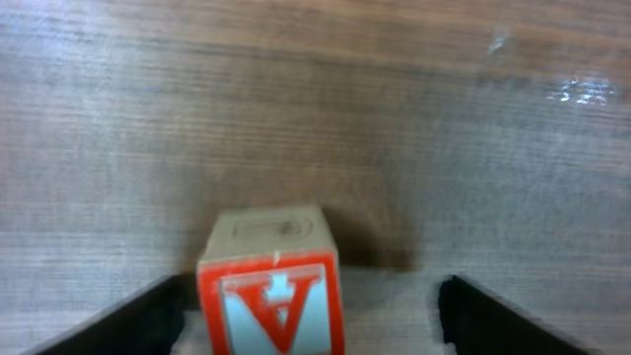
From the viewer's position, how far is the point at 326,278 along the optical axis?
0.067 meters

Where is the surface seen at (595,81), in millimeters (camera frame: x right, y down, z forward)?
(83, -29, 94)

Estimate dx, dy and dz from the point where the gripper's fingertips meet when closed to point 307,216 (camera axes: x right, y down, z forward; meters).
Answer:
(-0.001, -0.023, -0.009)

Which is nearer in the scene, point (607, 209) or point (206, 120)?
point (206, 120)

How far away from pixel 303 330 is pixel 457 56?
81 mm

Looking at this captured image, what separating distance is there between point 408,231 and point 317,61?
0.057m

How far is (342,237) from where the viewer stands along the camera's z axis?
0.318 ft

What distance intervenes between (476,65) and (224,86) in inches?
2.73

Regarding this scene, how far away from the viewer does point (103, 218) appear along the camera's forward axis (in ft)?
0.287

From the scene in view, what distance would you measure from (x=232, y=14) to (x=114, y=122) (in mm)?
41

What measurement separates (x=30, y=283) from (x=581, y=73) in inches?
6.69

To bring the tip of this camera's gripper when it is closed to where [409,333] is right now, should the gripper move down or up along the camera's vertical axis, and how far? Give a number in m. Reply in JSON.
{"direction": "down", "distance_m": 0.019}

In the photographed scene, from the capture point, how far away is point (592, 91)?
0.310ft

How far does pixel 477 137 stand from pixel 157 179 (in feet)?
0.302

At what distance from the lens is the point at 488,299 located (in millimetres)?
75

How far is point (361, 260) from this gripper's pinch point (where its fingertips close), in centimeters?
1.8

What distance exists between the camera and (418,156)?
93 mm

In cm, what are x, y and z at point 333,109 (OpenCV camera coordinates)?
(0.5, -1.9, 8.7)

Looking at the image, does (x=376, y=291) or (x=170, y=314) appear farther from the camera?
(x=376, y=291)

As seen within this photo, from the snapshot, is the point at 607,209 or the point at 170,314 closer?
the point at 170,314

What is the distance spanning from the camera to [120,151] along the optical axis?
84 millimetres

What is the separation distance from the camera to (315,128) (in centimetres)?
8.8

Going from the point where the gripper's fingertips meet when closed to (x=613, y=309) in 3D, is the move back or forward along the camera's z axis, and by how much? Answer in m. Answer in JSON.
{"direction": "forward", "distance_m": 0.021}

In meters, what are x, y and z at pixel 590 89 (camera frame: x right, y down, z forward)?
(0.082, -0.027, 0.094)

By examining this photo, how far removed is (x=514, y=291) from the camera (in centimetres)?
10.9
